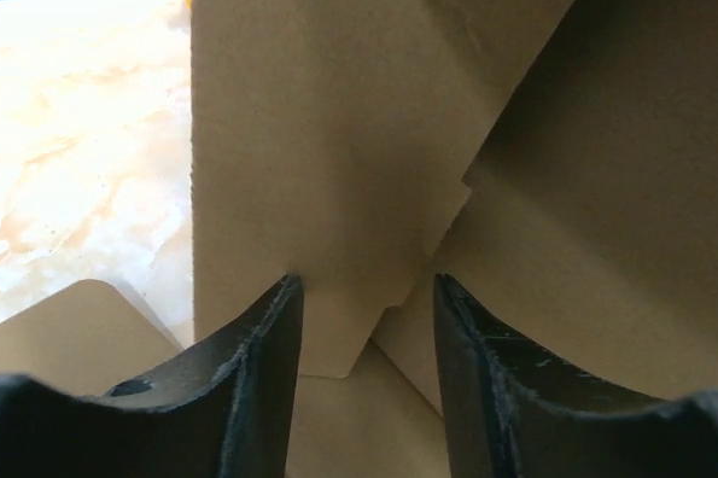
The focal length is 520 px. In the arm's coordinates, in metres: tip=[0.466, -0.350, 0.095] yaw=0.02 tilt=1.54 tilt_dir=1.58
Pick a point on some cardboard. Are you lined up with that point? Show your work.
Cardboard: at (658, 238)
Where the gripper would land if lowered straight down: (347, 357)
Offset right in the picture ≈ 0.062 m
Offset up in the picture ≈ -0.006 m (measured parallel to the ground, though from here the point appears above the landing spot)
Picture right, in the arm's axes = (cos(yaw), sin(yaw)) = (cos(0.02), sin(0.02)) = (1.000, 0.020)
Picture up, in the arm's axes = (-sin(yaw), cos(yaw)) = (-0.020, 1.000)
Move = offset right · picture right + offset up · picture up = 0.062 · (1.000, 0.020) + (-0.006) · (-0.020, 1.000) = (0.062, -0.005) m
Target = tip + move = (0.466, -0.350) + (0.062, -0.005) = (0.528, -0.355) m
Distance to move = √(0.062² + (-0.005)²) = 0.062 m
Lined up (within 0.02 m)? 0.062 ≥ 0.02, so no
